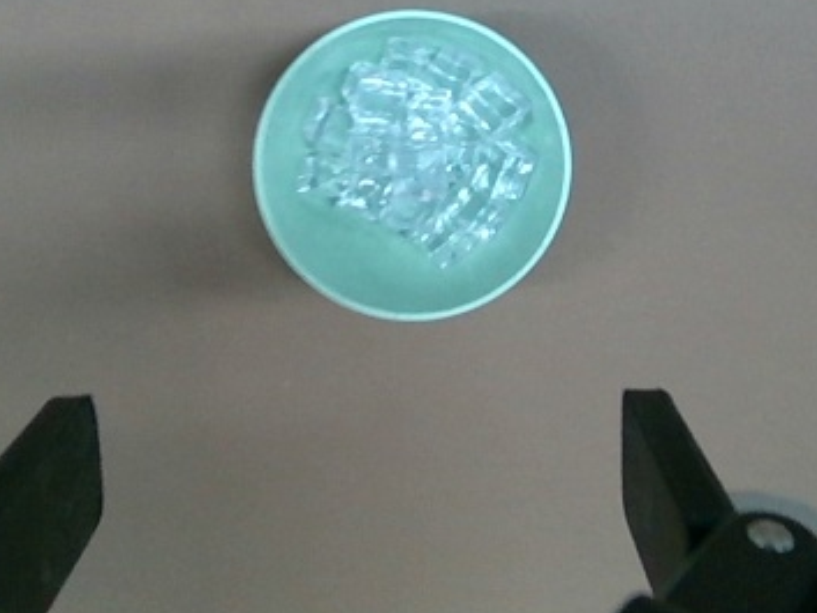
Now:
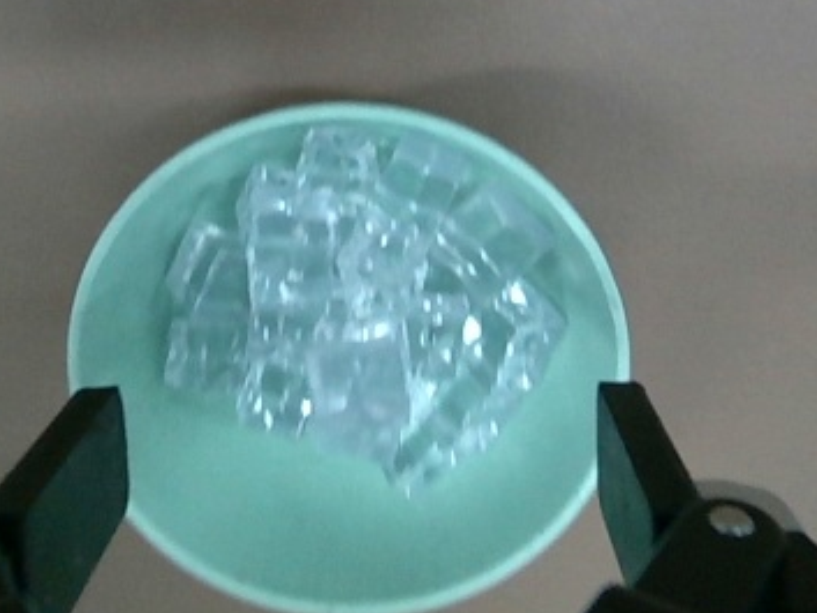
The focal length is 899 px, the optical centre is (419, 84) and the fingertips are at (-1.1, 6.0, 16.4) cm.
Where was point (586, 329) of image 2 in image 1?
[549, 162]
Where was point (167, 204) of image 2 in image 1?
[304, 81]
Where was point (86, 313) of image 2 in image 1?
[261, 146]
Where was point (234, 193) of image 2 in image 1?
[344, 76]
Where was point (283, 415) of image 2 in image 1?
[368, 210]
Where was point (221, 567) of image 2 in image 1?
[331, 288]
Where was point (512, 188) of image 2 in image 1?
[507, 76]
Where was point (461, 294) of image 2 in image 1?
[475, 140]
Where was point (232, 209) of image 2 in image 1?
[342, 85]
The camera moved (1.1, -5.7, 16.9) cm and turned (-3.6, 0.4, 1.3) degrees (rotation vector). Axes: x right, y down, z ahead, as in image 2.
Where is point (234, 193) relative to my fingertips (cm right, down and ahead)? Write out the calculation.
In image 1: (344, 76)
Lens distortion: small
Corrected for the turn = (344, 76) rotated by (3.6, -0.4, -1.3) degrees = (337, 21)
Shift in y = 21 − 193 = -172 px
Pixels from centre = 21 − 84 = -63 px
Depth = (focal length × move down − pixels from centre × move ahead) ÷ shift = (899 × (-5.7) − (-63) × 16.9) ÷ (-172) = (-5124.3 − (-1064.7)) ÷ (-172) = -4059.6 ÷ (-172) = 23.6 cm
Right of the camera = (x − centre x) × depth ÷ focal length = (234 − 419) × 23.6 ÷ 899 = -4.9 cm
Down from the camera = (y − centre y) × depth ÷ focal length = (193 − 84) × 23.6 ÷ 899 = 2.9 cm
From the fingertips = (right, down, depth) − fingertips = (-4.9, 2.9, 23.6) − (-1.1, 6.0, 16.4) = (-3.8, -3.1, 7.2) cm
Is that point where the fingertips would close? no
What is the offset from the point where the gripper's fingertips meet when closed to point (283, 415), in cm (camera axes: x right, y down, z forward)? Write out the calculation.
In image 1: (368, 210)
Lens distortion: small
Corrected for the turn = (368, 210) rotated by (3.6, -0.4, -1.3) degrees = (364, 154)
Shift in y = 154 − 415 = -261 px
Pixels from centre = 154 − 84 = 70 px
Depth = (focal length × move down − pixels from centre × move ahead) ÷ shift = (899 × (-5.7) − 70 × 16.9) ÷ (-261) = (-5124.3 − 1183) ÷ (-261) = -6307.3 ÷ (-261) = 24.2 cm
Right of the camera = (x − centre x) × depth ÷ focal length = (283 − 419) × 24.2 ÷ 899 = -3.7 cm
Down from the camera = (y − centre y) × depth ÷ focal length = (415 − 84) × 24.2 ÷ 899 = 8.9 cm
From the fingertips = (right, down, depth) − fingertips = (-3.7, 8.9, 24.2) − (-1.1, 6.0, 16.4) = (-2.6, 2.9, 7.8) cm
Is that point where the fingertips would close? no
